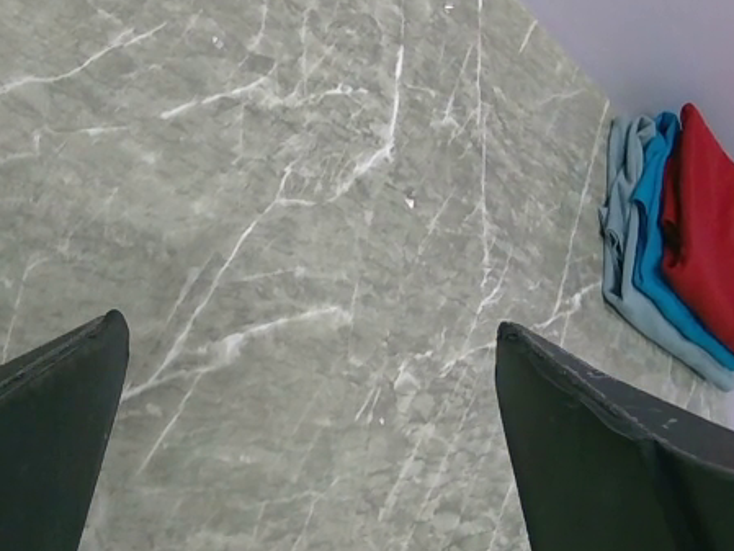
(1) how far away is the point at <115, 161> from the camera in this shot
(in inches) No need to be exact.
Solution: 13 inches
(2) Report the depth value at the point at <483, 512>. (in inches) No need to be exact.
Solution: 19 inches
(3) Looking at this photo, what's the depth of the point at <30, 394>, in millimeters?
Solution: 101 millimeters
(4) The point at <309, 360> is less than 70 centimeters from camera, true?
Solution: Yes
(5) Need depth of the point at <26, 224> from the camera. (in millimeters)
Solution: 284 millimeters
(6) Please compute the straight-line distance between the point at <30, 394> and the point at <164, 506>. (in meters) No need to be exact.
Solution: 0.23 meters
